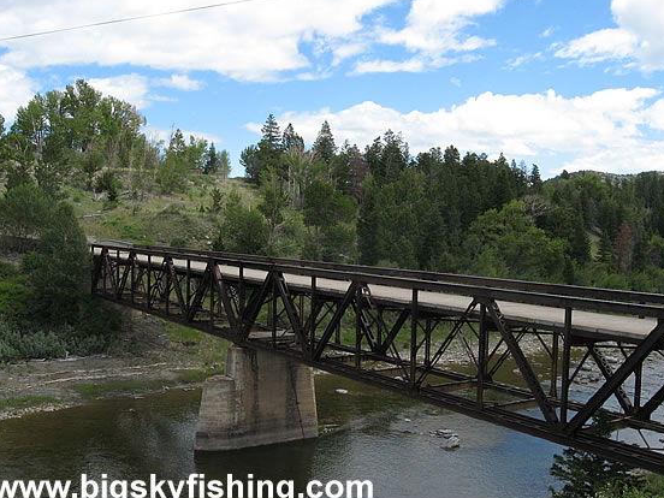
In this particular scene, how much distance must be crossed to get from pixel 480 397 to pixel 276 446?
14.4 meters

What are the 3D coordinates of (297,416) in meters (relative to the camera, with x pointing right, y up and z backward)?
(-1.56, -7.65, -28.25)

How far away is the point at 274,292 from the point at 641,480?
13.4m

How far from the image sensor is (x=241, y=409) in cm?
2710

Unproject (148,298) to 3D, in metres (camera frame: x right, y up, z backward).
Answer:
(-10.06, -2.74, -34.05)

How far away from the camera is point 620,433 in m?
28.5

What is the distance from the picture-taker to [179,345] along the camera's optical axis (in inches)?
1760

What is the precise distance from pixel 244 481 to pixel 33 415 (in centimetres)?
1307

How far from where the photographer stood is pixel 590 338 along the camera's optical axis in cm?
1403

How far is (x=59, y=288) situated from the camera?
139 feet

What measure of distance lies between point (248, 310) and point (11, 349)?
20997mm

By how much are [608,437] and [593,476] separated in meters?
2.03

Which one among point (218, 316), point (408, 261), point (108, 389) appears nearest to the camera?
point (218, 316)

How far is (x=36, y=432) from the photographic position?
27.9 m

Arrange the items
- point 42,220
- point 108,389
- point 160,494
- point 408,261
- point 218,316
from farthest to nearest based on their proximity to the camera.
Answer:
point 408,261
point 42,220
point 108,389
point 218,316
point 160,494

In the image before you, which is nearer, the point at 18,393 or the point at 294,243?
the point at 18,393

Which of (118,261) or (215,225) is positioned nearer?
(118,261)

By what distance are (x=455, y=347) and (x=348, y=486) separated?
30161 mm

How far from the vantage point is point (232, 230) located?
6131 centimetres

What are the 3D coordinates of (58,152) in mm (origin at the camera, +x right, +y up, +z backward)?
(-29512, 10442, -67002)

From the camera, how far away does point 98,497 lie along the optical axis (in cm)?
2165

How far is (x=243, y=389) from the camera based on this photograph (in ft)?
88.5

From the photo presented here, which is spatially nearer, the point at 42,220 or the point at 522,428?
the point at 522,428
